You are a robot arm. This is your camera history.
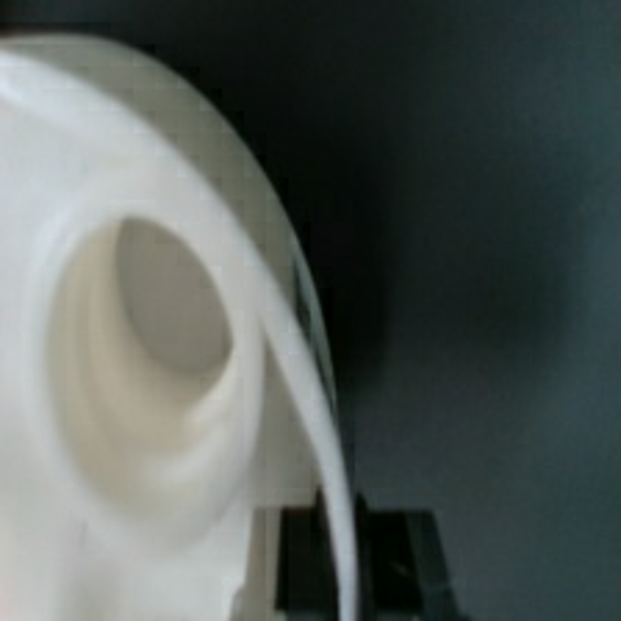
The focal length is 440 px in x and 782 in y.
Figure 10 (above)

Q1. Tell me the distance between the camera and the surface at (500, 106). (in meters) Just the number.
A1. 0.095

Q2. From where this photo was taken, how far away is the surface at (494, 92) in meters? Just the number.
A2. 0.094

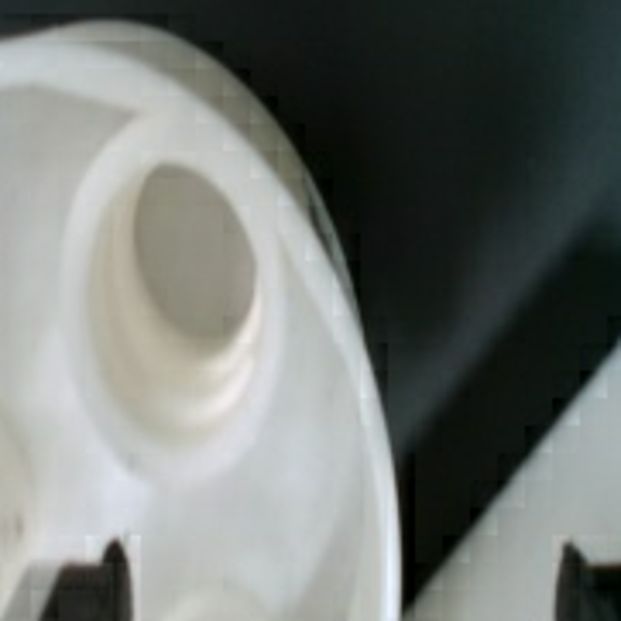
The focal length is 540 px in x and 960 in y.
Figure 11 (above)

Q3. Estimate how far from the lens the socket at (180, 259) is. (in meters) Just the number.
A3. 0.100

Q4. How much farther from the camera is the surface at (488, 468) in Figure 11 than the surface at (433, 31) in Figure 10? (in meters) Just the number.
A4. 0.029

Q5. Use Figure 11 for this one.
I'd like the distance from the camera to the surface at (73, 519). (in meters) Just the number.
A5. 0.108

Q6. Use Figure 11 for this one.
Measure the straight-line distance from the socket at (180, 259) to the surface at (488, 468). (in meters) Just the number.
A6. 0.071

